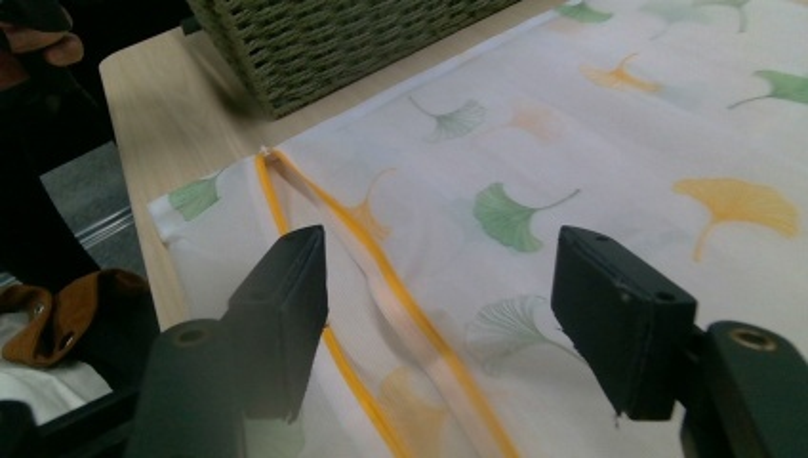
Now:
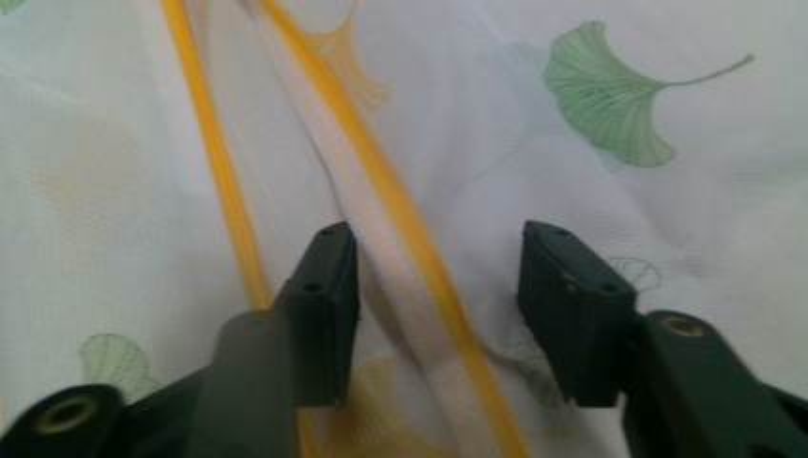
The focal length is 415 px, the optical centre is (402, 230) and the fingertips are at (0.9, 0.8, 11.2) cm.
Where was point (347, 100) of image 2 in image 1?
[369, 237]
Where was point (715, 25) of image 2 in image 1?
[559, 177]
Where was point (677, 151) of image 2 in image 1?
[543, 243]
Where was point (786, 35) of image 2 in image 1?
[594, 178]
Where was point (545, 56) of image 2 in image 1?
[473, 203]
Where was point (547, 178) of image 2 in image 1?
[478, 264]
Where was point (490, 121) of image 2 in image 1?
[446, 239]
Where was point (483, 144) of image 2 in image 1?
[442, 251]
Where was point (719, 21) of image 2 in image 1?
[560, 175]
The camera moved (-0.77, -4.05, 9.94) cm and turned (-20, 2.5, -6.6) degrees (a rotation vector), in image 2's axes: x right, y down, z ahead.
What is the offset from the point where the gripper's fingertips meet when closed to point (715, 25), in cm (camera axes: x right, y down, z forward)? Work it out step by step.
Same point in image 1: (559, 177)
Lens distortion: small
Without the rotation = (559, 177) rotated by (20, -2.5, 6.6) degrees = (568, 39)
Parallax in x = 568 - 715 = -147 px
Pixels from centre = 568 - 402 = 166 px
Depth = (focal length · move right - pixels from centre · move ahead) / parallax = (415 · (-0.77) - 166 · 9.94) / (-147) = (-319.55 - 1650.04) / (-147) = -1969.59 / (-147) = 13.4 cm
Right of the camera = (x - centre x) · depth / focal length = (715 - 402) · 13.4 / 415 = 10.1 cm
Down from the camera = (y - centre y) · depth / focal length = (25 - 230) · 13.4 / 415 = -6.6 cm
From the fingertips = (right, down, depth) - fingertips = (10.1, -6.6, 13.4) - (0.9, 0.8, 11.2) = (9.2, -7.4, 2.2) cm
Between the fingers? no
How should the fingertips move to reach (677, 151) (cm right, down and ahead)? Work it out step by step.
Same point in image 1: (543, 243)
Lens distortion: small
Without the rotation = (543, 243) rotated by (20, -2.5, 6.6) degrees = (535, 111)
Parallax in x = 535 - 677 = -142 px
Pixels from centre = 535 - 402 = 133 px
Depth = (focal length · move right - pixels from centre · move ahead) / parallax = (415 · (-0.77) - 133 · 9.94) / (-142) = (-319.55 - 1322.02) / (-142) = -1641.57 / (-142) = 11.6 cm
Right of the camera = (x - centre x) · depth / focal length = (677 - 402) · 11.6 / 415 = 7.7 cm
Down from the camera = (y - centre y) · depth / focal length = (151 - 230) · 11.6 / 415 = -2.2 cm
From the fingertips = (right, down, depth) - fingertips = (7.7, -2.2, 11.6) - (0.9, 0.8, 11.2) = (6.8, -3.0, 0.4) cm
Between the fingers? no
